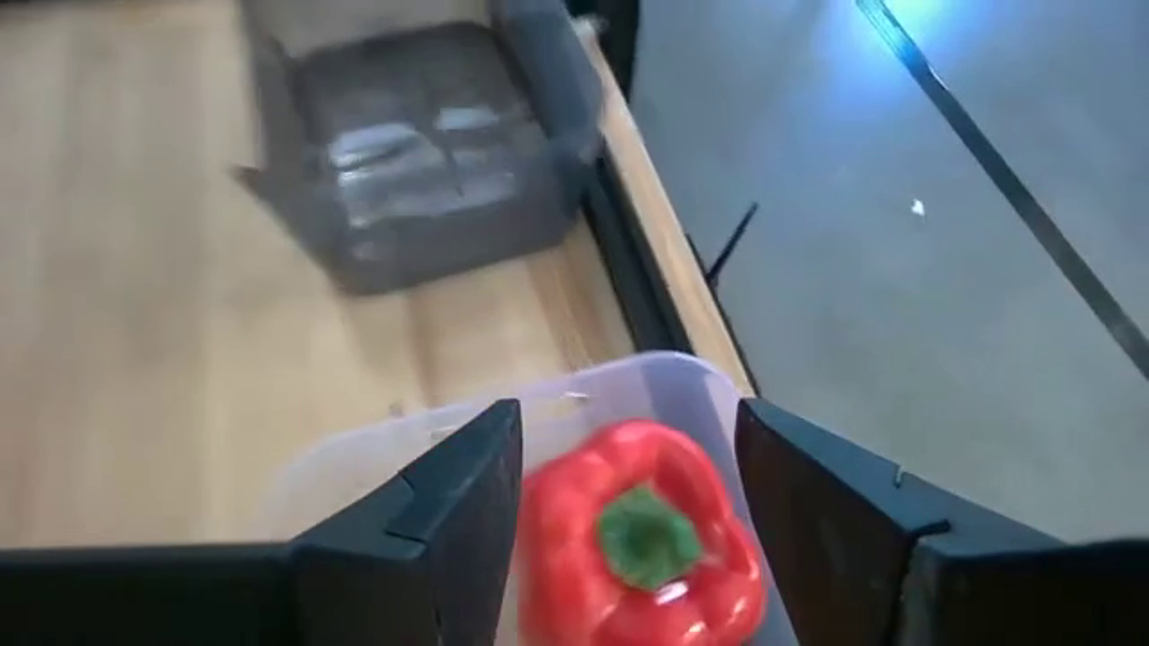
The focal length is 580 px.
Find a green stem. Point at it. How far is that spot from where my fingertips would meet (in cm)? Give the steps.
Where the fingertips would meet: at (641, 425), depth ~ 10.9 cm
Green stem: at (640, 537), depth ~ 15.3 cm
Ahead = object depth - fingertip depth = 15.3 - 10.9 = 4.4 cm
Right of the fingertips ~ 0.4 cm
Down from the fingertips ~ 3.7 cm
Straight-line distance = sqrt(ahead**2 + right**2 + down**2) = sqrt(4.4**2 + 0.4**2 + 3.7**2) = 5.8 cm
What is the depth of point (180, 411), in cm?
24.4
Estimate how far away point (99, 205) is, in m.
0.287
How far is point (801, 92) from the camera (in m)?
1.648
